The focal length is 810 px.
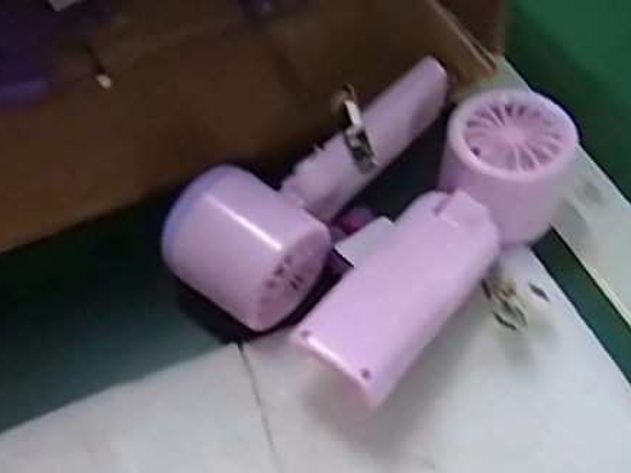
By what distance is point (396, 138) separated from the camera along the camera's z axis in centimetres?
39.6

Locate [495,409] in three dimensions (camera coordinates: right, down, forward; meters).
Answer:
(0.073, 0.070, 0.333)

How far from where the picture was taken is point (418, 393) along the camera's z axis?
0.333 metres

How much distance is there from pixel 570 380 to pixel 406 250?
0.278 ft

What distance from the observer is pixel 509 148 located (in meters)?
0.357

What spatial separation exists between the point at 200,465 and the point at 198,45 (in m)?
0.265

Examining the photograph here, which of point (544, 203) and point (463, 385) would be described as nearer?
point (463, 385)

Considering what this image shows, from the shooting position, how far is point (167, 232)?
34.7 centimetres

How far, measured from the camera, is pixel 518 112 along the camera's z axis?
371mm

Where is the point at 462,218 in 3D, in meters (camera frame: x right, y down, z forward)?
(0.063, -0.008, 0.356)

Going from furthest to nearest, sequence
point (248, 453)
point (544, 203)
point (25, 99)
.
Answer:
point (25, 99)
point (544, 203)
point (248, 453)

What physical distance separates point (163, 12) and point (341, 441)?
280 millimetres

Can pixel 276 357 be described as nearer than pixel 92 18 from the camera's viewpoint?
Yes

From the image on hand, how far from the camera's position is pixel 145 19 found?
0.474 m

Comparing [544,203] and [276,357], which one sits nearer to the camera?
[276,357]

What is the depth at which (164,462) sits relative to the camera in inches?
12.50

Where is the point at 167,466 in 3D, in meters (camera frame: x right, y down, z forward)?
(-0.058, 0.090, 0.317)

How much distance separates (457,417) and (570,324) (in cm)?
6.3

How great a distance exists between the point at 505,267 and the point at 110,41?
0.262 m

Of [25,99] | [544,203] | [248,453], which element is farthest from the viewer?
[25,99]

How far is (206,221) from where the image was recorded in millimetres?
340

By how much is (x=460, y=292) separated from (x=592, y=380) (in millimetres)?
64

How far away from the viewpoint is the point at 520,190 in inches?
15.18
